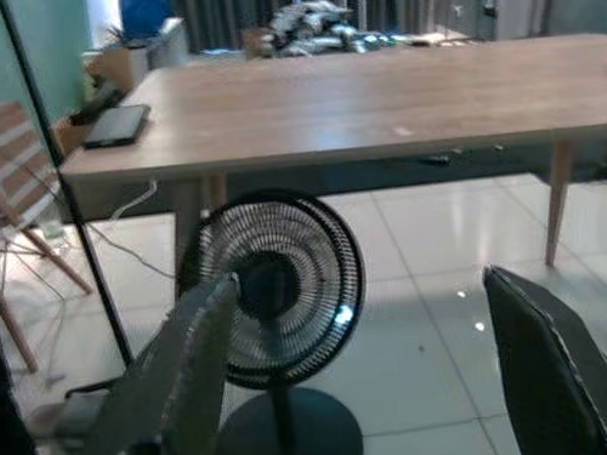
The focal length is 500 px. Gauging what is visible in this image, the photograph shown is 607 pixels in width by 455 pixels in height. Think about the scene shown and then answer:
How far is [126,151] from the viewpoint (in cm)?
67.6

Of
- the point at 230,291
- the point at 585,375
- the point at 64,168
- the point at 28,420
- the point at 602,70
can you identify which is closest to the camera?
the point at 585,375

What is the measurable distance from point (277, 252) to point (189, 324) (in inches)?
26.91

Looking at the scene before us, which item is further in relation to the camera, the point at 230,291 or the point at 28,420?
the point at 28,420

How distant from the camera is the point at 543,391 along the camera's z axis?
7.9cm

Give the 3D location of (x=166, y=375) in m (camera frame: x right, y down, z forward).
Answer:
(-0.020, 0.022, 0.075)

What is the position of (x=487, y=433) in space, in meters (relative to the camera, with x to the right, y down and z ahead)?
(0.379, 0.425, 1.005)

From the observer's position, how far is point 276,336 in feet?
2.475

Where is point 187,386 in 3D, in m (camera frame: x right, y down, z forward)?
(-0.017, 0.024, 0.075)

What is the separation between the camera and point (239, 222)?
76.9cm

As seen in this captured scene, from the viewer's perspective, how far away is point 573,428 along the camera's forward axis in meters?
0.070

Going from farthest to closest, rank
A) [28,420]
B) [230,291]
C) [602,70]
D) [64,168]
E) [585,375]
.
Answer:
[28,420] > [602,70] > [64,168] > [230,291] > [585,375]

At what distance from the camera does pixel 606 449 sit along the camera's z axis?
0.210ft

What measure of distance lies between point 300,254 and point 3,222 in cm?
78.6

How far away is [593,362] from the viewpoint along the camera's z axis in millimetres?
73

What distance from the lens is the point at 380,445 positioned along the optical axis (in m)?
1.003

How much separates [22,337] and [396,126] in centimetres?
115.7

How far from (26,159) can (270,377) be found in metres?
0.944

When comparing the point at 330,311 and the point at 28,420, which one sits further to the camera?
the point at 28,420

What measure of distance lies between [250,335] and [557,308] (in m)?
0.692

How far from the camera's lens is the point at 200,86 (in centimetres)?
94.0

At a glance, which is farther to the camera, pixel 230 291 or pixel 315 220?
pixel 315 220

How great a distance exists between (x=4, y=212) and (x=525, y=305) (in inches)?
50.64
